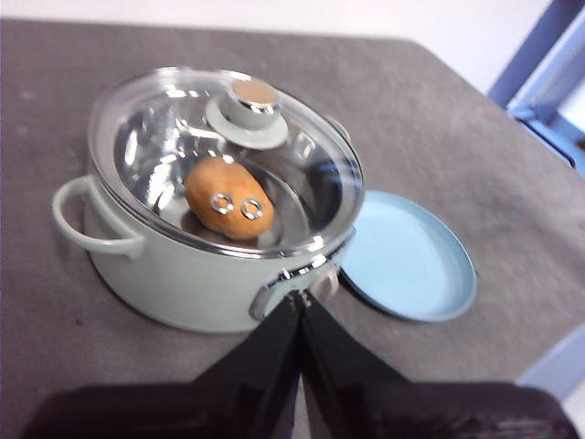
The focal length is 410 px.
1. Swinging the camera to the left, is the lid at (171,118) lost from view later or earlier than the middle of the current shot?
Later.
2. In the camera's view, shifting the gripper which way, left or right, would narrow the sideways gap to the lid?
Left.
